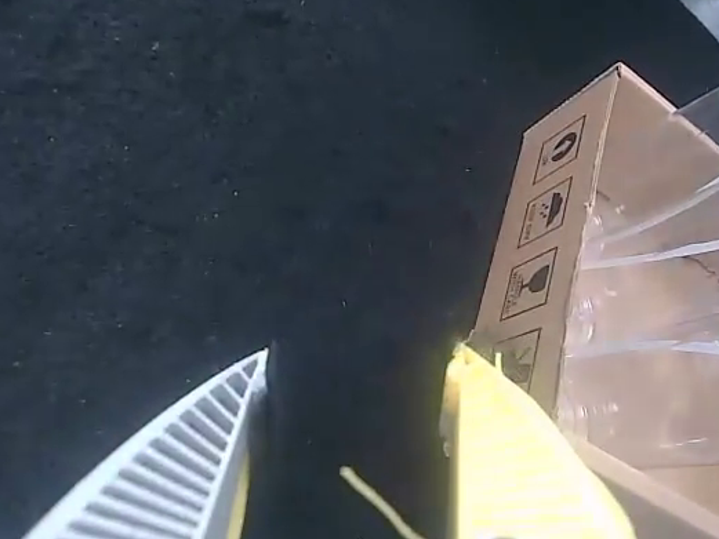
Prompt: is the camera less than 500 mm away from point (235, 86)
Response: yes

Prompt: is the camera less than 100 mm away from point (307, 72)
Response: no

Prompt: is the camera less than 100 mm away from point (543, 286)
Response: no

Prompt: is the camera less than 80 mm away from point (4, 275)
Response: no

